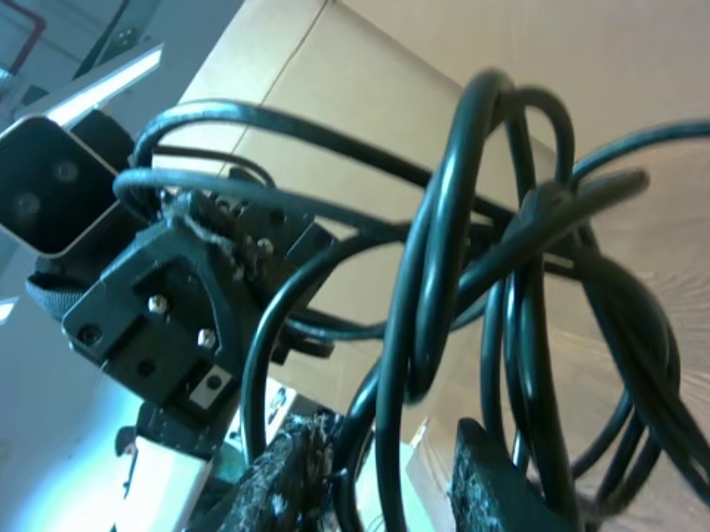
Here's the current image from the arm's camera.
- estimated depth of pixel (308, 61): 1.066 metres
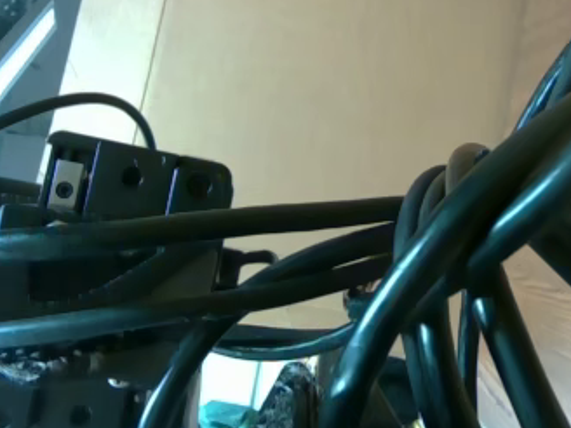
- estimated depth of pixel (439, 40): 1.035 metres
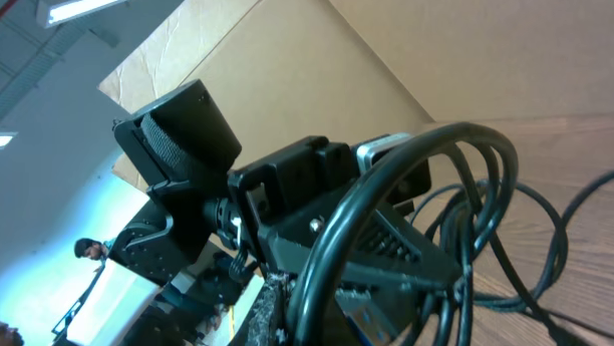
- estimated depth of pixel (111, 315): 0.315 metres
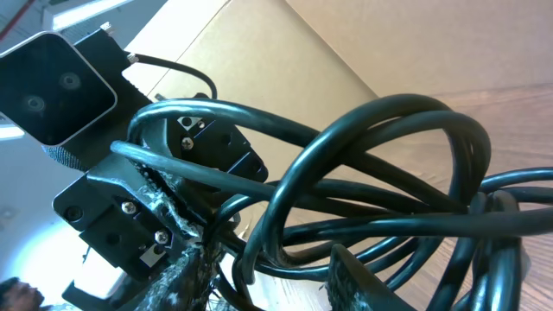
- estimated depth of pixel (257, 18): 1.011 metres
